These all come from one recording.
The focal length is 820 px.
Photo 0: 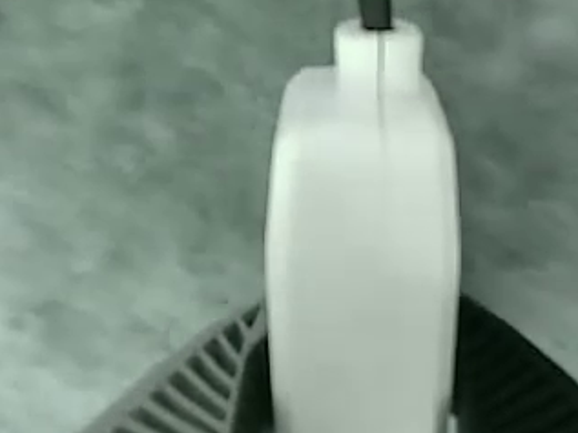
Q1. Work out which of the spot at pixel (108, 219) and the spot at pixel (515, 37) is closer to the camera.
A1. spot at pixel (515, 37)

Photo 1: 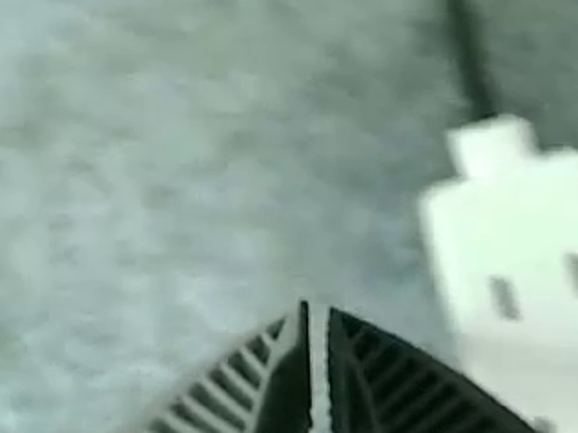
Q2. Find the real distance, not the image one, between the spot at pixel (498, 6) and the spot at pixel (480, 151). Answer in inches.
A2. 1.1

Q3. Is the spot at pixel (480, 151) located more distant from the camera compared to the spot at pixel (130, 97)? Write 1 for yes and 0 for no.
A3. 0

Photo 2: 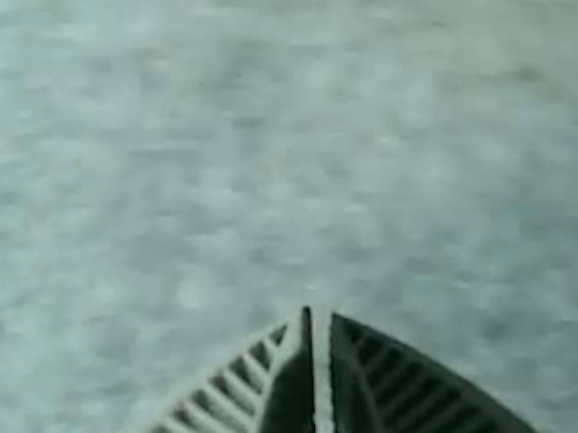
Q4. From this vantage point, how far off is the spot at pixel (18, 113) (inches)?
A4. 7.1

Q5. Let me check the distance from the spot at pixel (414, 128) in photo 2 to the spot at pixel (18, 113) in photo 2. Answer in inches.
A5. 3.3

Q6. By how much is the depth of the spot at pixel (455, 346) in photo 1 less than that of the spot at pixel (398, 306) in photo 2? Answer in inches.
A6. 0.9

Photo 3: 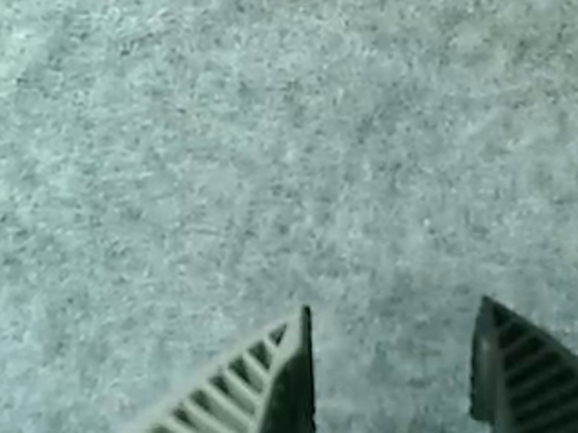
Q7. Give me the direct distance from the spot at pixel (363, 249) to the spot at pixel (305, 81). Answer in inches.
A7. 1.5

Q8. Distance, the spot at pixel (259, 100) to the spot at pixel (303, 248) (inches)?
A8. 1.3

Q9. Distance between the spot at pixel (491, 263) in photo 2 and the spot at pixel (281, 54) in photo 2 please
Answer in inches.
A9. 2.4

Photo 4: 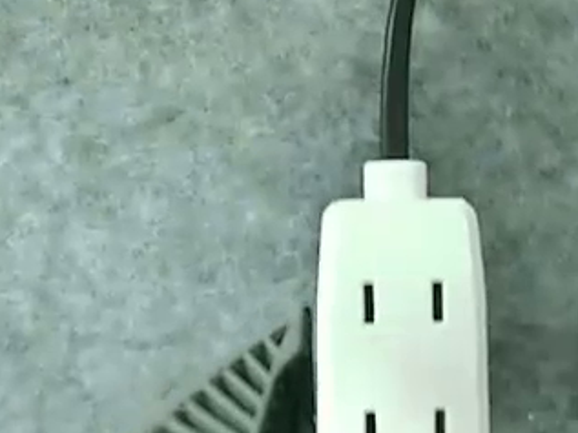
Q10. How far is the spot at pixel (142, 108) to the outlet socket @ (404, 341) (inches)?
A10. 2.7

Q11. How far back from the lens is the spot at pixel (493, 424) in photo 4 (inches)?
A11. 6.1

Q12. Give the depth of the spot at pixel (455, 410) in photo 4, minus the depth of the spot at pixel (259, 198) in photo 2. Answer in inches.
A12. -1.3

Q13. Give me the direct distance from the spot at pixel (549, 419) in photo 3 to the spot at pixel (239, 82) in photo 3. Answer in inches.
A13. 4.0

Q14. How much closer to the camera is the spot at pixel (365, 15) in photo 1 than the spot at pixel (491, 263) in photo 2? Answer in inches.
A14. 0.8

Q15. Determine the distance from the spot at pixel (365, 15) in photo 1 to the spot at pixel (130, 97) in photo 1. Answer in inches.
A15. 1.8

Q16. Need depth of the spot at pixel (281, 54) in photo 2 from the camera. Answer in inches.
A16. 6.8

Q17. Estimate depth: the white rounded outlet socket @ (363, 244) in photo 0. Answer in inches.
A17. 3.6

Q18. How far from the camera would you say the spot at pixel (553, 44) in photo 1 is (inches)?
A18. 5.2

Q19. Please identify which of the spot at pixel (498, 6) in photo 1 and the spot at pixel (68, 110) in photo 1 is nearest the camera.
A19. spot at pixel (498, 6) in photo 1

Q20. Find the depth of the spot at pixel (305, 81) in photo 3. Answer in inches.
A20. 6.7

